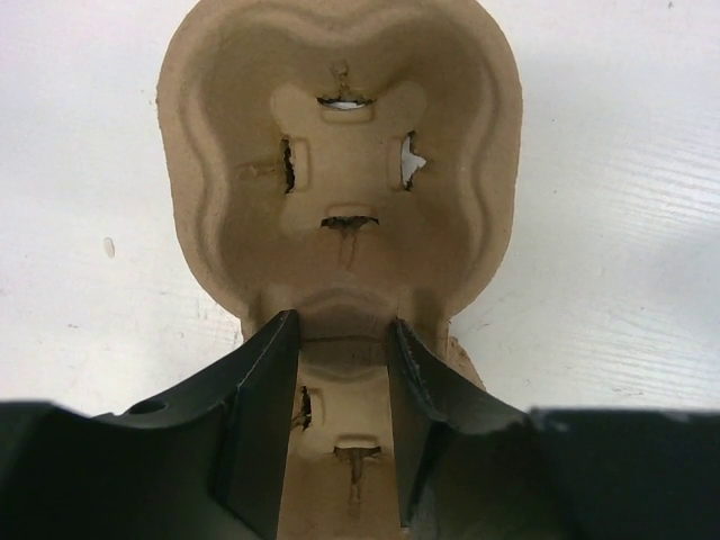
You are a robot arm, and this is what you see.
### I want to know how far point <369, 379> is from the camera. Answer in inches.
6.5in.

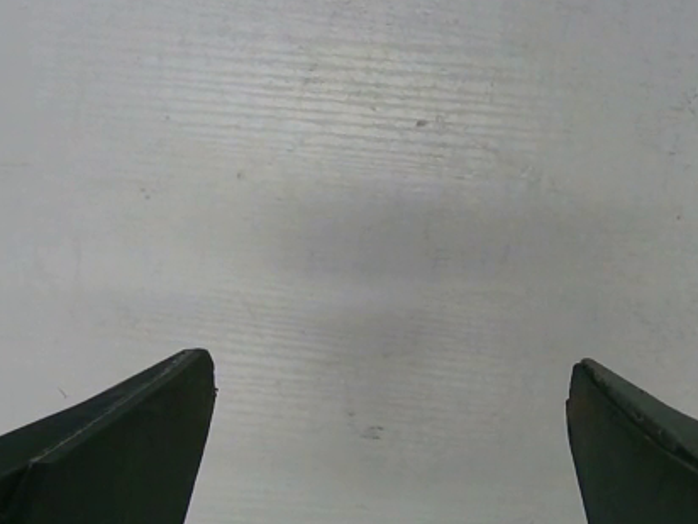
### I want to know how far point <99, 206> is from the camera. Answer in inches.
10.9in.

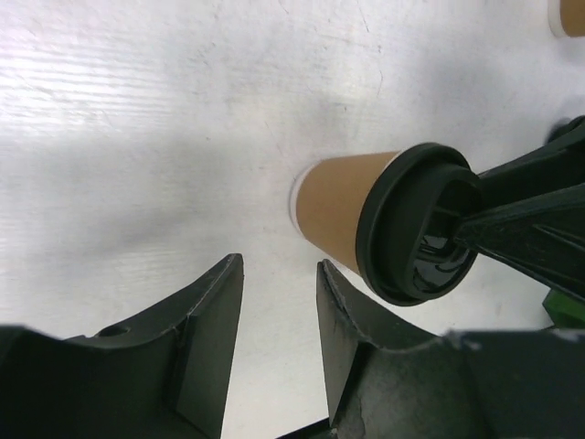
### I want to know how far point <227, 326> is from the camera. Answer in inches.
4.6in.

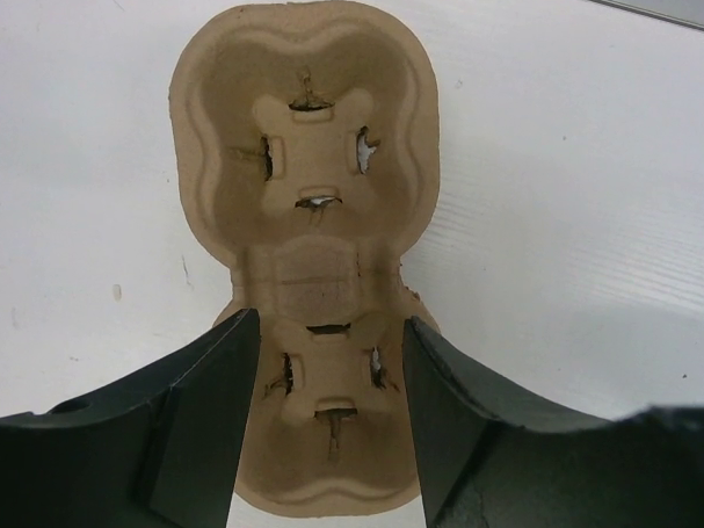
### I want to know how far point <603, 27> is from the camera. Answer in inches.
9.3in.

